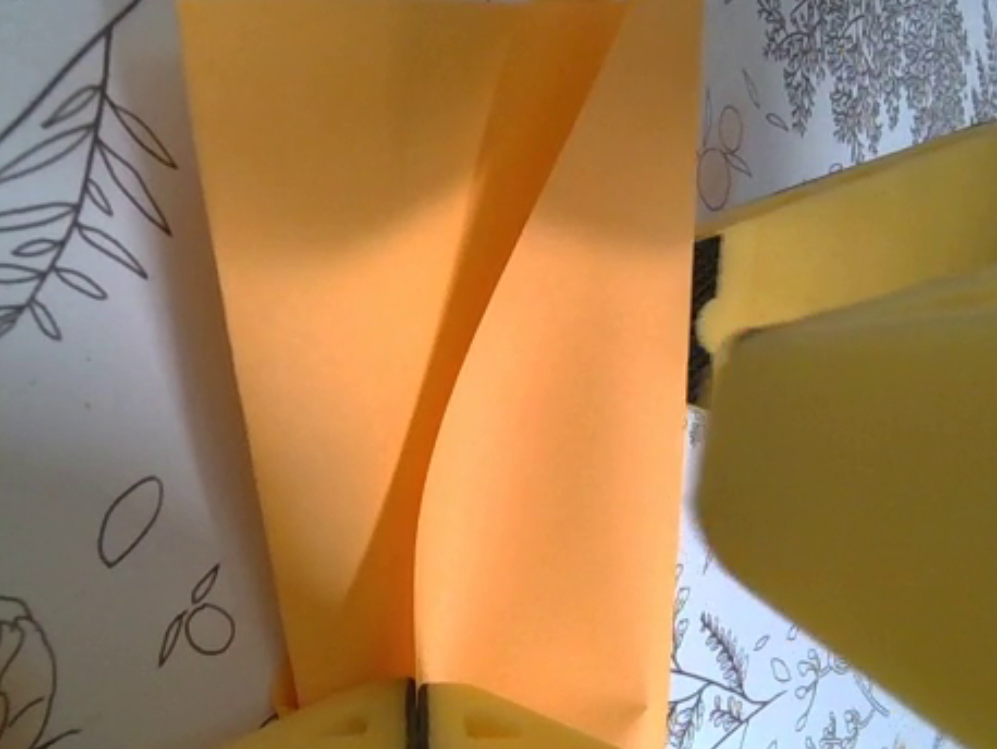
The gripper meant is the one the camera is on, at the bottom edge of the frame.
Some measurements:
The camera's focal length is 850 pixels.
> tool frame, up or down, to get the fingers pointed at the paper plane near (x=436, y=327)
up
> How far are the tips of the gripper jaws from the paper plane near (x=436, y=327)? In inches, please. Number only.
1.7
